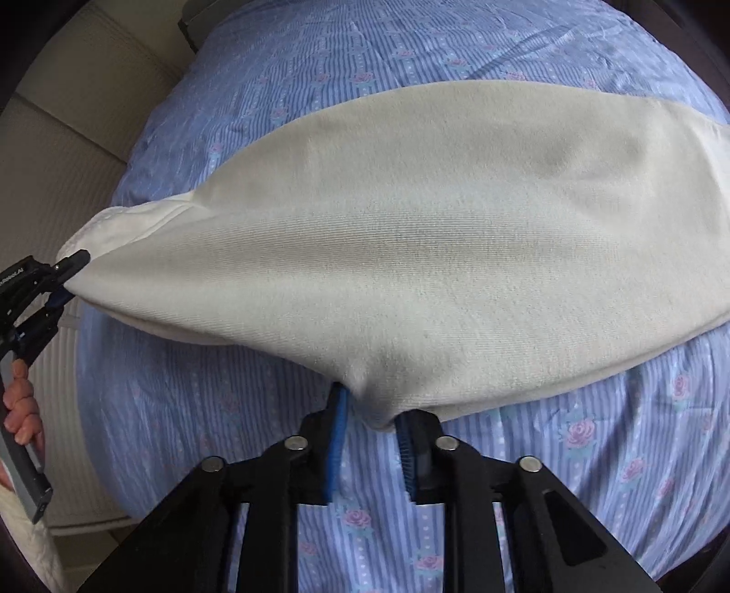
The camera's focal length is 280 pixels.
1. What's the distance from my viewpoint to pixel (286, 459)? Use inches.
2.7 in.
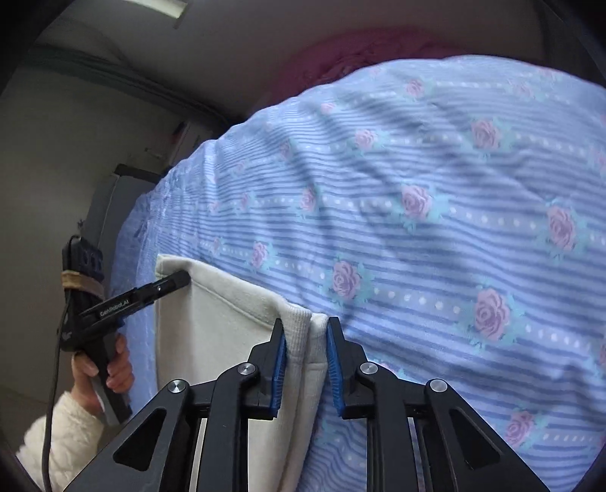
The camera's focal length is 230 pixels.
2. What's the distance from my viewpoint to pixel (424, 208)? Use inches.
4.2 in.
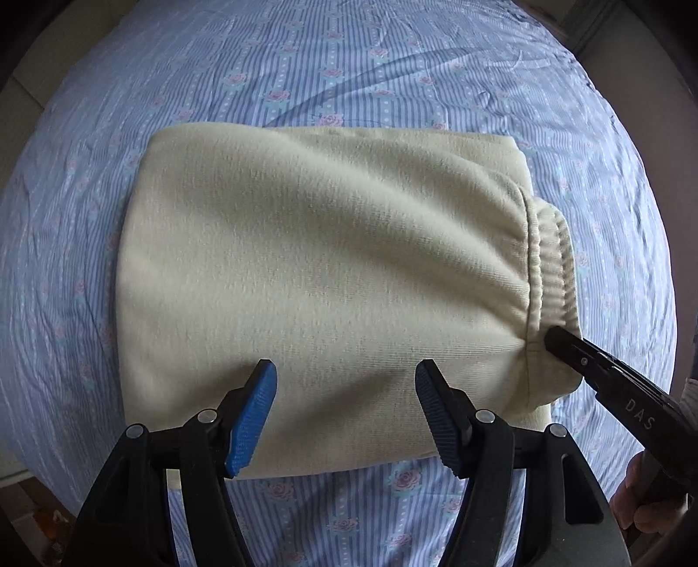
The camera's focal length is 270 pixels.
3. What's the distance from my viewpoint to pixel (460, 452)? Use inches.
2.6 in.
